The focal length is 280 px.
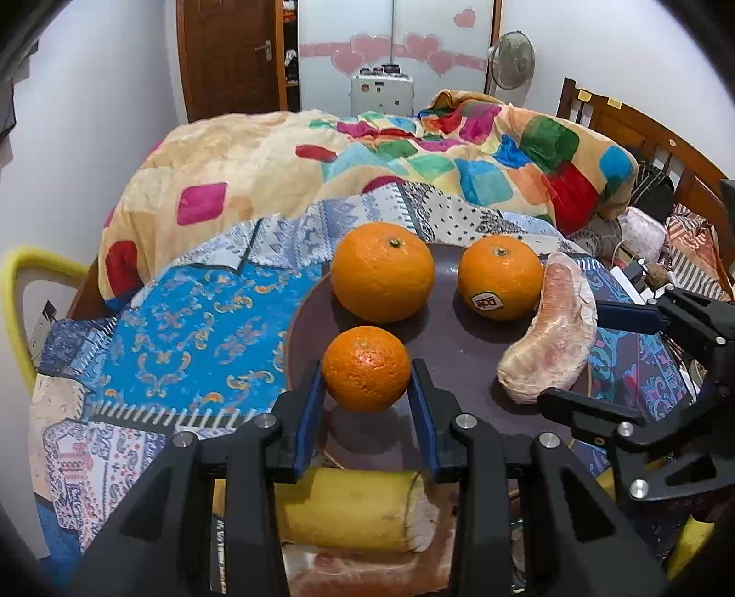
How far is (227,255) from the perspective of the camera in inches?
12.30

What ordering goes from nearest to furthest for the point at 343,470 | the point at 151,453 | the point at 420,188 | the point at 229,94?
the point at 343,470 < the point at 151,453 < the point at 420,188 < the point at 229,94

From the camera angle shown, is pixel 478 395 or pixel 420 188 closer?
pixel 478 395

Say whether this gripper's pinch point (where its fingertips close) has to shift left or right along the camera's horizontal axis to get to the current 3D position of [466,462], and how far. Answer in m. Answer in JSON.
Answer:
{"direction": "right", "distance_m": 0.026}

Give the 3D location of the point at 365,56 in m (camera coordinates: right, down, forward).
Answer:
(-0.018, -1.554, 1.340)

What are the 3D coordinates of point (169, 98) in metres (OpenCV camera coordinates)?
(-1.657, -1.653, 1.454)

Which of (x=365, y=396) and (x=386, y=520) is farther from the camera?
(x=365, y=396)

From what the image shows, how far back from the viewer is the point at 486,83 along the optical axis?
1.475m

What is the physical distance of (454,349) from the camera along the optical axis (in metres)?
0.175

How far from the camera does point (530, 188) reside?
461 mm

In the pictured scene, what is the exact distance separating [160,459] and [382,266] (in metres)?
0.138

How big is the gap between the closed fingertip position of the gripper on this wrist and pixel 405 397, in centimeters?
3.6

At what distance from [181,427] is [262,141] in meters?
0.619

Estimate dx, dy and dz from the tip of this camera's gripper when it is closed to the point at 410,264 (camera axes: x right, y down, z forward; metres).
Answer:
(0.024, -0.053, 0.030)

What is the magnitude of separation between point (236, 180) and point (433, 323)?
40.4cm

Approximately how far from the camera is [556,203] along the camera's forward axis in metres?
0.462

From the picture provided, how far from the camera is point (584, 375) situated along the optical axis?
5.28 inches

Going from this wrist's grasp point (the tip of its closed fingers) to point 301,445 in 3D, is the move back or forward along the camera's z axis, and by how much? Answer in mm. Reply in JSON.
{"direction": "back", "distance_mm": 60}

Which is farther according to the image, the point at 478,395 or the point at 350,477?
the point at 478,395

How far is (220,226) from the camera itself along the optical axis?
369 millimetres

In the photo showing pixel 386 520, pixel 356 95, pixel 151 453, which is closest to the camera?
pixel 386 520

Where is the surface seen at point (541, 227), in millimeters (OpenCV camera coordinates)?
(325, -130, 450)

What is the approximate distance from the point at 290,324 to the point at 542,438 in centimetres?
14.6

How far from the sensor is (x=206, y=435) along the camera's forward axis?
134mm

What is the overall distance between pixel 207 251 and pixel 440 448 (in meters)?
0.350

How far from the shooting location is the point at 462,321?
190 mm

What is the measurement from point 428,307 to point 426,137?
0.794m
